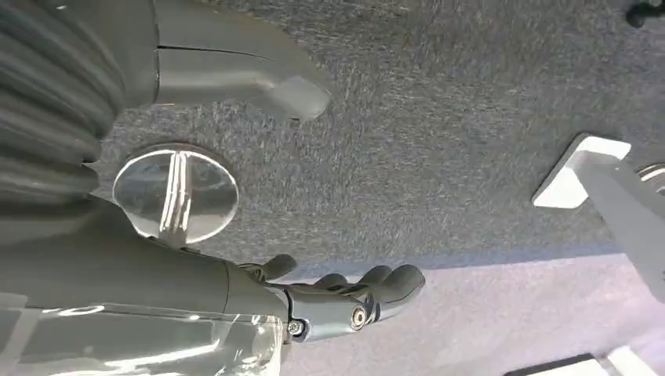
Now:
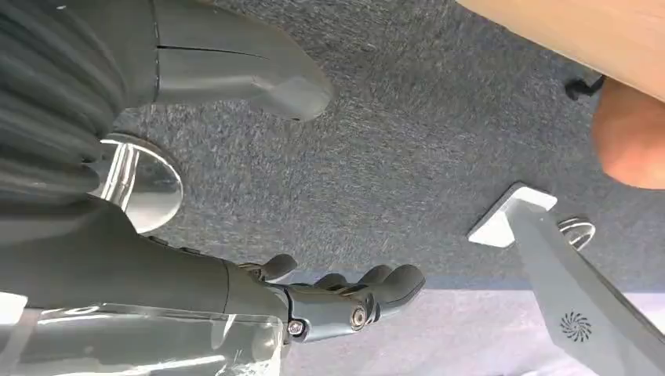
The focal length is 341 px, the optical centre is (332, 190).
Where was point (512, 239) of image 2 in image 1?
[585, 196]
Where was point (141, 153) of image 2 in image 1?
[194, 159]
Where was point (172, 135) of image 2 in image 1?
[220, 137]
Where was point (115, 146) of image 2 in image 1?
[170, 155]
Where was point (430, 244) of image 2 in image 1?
[493, 214]
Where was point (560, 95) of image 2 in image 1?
[620, 25]
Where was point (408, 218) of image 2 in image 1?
[465, 189]
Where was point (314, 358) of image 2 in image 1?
[386, 350]
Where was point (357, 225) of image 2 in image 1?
[413, 204]
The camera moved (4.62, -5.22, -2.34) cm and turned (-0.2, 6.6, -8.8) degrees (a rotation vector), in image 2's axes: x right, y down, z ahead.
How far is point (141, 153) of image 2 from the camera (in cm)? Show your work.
Same point in image 1: (194, 159)
Lens distortion: small
With the camera's turn undone = (194, 159) rotated by (0.2, -6.6, 8.8) degrees = (153, 131)
Parallax in y = 131 - 153 = -22 px
Pixels from centre = 131 - 190 = -59 px
Depth = (focal length × move down - pixels from centre × move ahead) / parallax = (341 × (-5.22) - (-59) × (-2.34)) / (-22) = (-1780.02 - 138.06) / (-22) = -1918.08 / (-22) = 87.2 cm
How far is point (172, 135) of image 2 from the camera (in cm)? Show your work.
Same point in image 1: (220, 137)
Lens distortion: small
With the camera's turn undone = (220, 137) rotated by (0.2, -6.6, 8.8) degrees = (185, 113)
Parallax in y = 113 - 135 = -22 px
Pixels from centre = 113 - 190 = -77 px
Depth = (focal length × move down - pixels from centre × move ahead) / parallax = (341 × (-5.22) - (-77) × (-2.34)) / (-22) = (-1780.02 - 180.18) / (-22) = -1960.2 / (-22) = 89.1 cm
